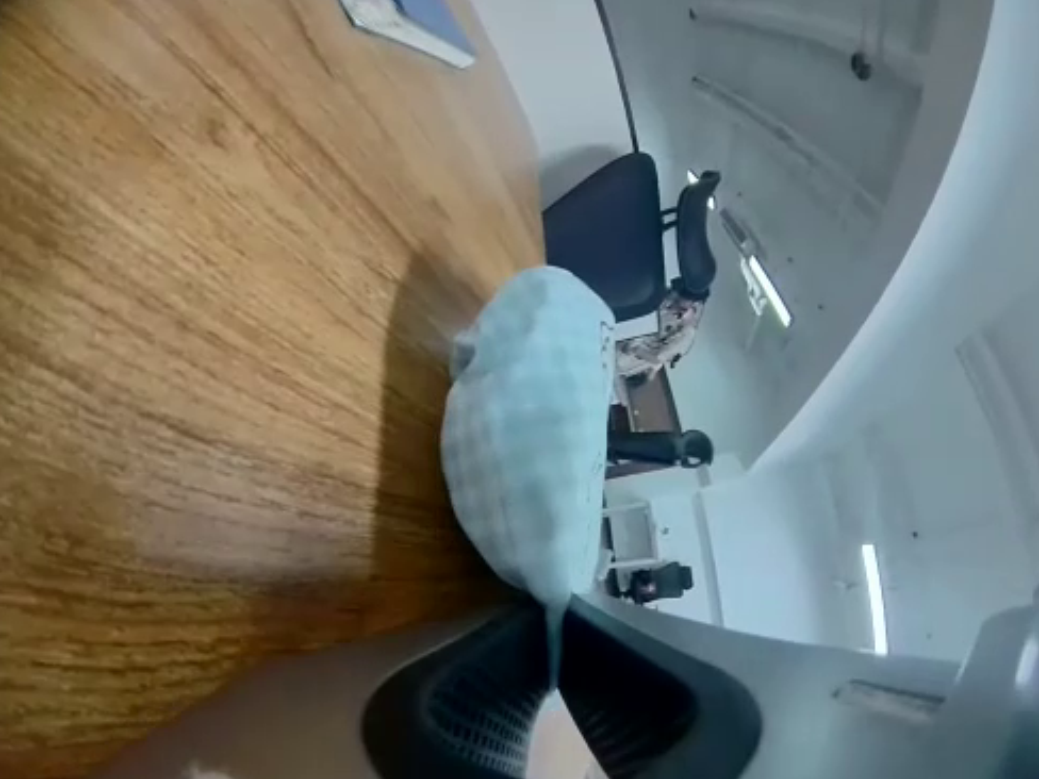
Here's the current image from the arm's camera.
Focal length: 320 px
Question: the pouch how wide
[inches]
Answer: 2.4 inches.

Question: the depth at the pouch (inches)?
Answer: 4.2 inches.

